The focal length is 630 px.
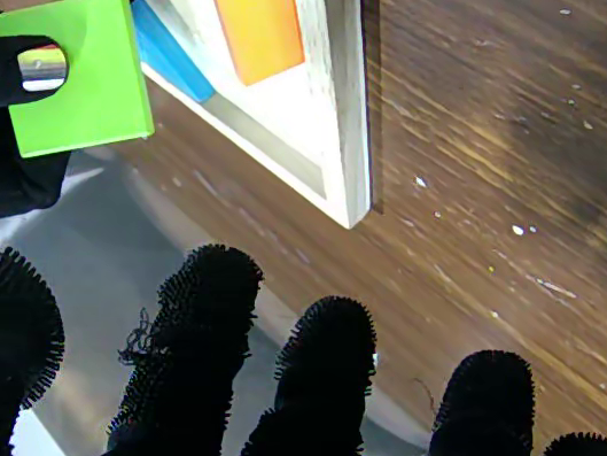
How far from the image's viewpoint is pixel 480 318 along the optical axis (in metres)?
0.241

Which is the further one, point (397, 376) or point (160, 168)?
point (160, 168)

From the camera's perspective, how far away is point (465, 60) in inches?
5.69

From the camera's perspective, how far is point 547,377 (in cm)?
23.4

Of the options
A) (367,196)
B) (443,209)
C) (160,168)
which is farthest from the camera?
(160,168)

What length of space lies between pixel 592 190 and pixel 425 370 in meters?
0.218

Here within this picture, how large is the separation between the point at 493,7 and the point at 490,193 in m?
0.060

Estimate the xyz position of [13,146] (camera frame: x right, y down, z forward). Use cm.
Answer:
(-11.4, -3.2, 23.6)

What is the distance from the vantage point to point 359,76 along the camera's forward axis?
17.7 cm

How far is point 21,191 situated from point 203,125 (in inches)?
4.59

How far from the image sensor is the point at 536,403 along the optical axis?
260 millimetres

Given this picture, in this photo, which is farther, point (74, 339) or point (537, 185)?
point (74, 339)

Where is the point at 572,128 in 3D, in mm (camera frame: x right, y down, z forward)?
(54, -20, 137)

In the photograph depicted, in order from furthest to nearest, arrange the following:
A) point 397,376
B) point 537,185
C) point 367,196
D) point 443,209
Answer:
point 397,376 → point 367,196 → point 443,209 → point 537,185

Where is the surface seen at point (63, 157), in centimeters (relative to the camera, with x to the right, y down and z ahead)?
(-9.8, -2.8, 24.7)

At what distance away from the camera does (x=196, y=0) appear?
20.1 centimetres

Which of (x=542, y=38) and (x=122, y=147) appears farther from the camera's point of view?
(x=122, y=147)

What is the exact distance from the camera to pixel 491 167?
0.546 ft

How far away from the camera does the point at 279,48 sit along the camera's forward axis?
0.182 metres

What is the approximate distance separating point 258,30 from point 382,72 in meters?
0.039

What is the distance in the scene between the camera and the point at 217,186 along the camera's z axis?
1.328 ft

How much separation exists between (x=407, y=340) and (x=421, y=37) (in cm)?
21.1

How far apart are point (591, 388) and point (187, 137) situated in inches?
9.79
